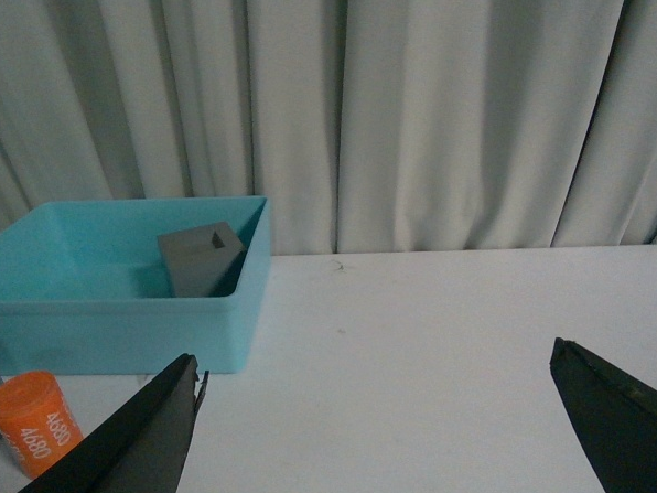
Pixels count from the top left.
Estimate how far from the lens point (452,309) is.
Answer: 54.0 cm
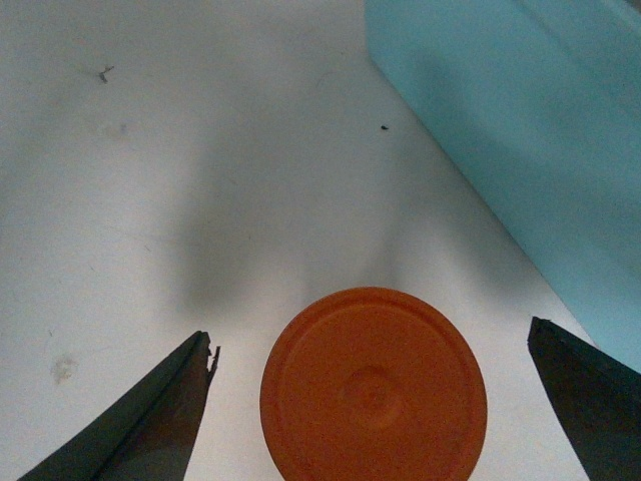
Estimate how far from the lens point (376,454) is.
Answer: 7.8 cm
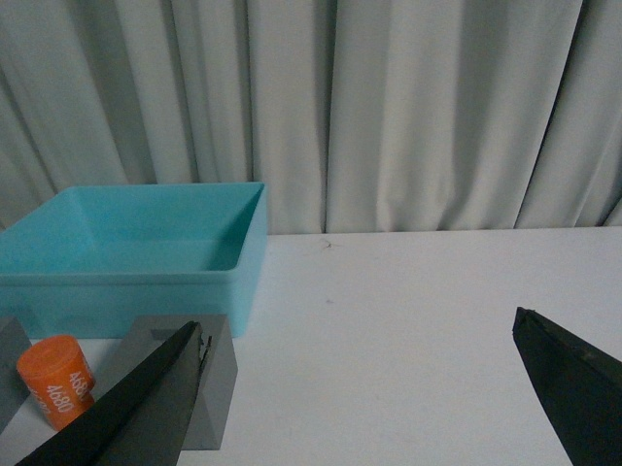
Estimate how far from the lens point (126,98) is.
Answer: 54.8 cm
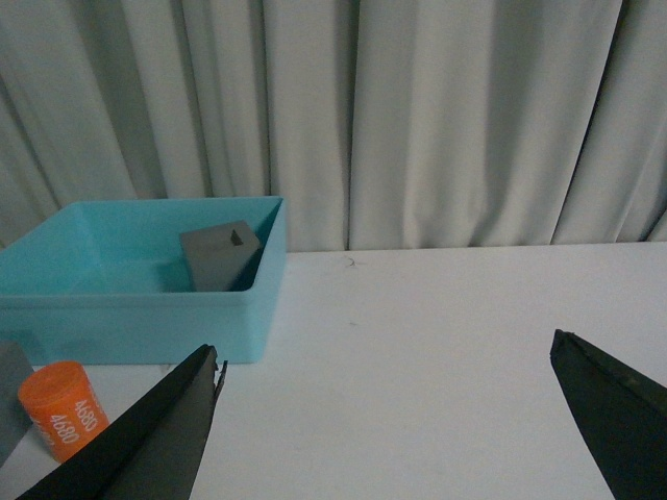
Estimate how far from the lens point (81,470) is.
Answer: 6.3 cm
